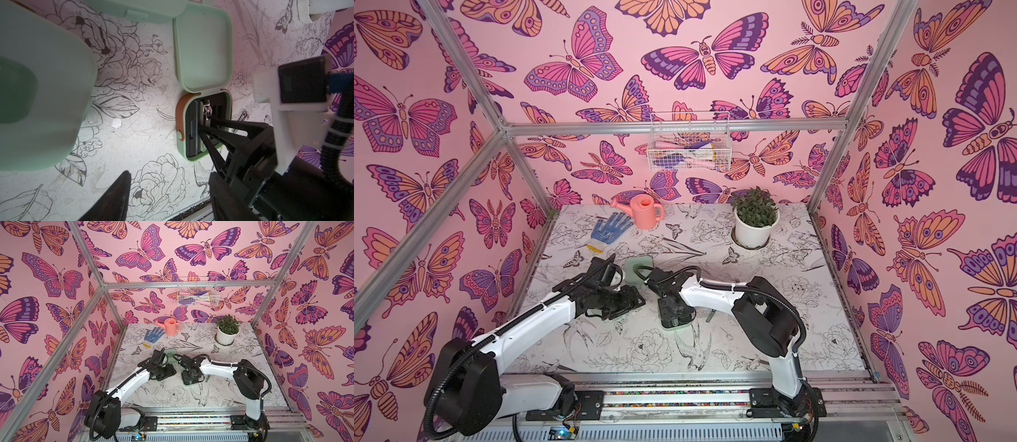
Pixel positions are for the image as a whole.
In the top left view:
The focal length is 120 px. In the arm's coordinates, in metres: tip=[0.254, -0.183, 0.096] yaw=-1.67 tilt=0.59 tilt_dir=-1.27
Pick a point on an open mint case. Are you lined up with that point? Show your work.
Open mint case: at (203, 53)
Spot straight below the gripper: (137, 135)
Gap right in the picture ~ 0.104 m
Gap up in the picture ~ 0.102 m
Picture right, in the arm's axes = (cos(yaw), sin(yaw)) = (cos(-1.67), sin(-1.67)) = (-0.099, -0.995)
Picture up, in the arm's axes = (-sin(yaw), cos(yaw)) = (0.995, -0.099)
Move = gap right * picture right + gap up * picture up = 0.104 * (-0.099, -0.995) + 0.102 * (0.995, -0.099) = (0.091, -0.114) m
Target = tip + move = (0.254, -0.183) + (0.091, -0.114) = (0.345, -0.297) m
Distance to move = sqrt(0.091**2 + (-0.114)**2) = 0.146 m
Lined up (within 0.02 m)? 0.146 >= 0.02, so no
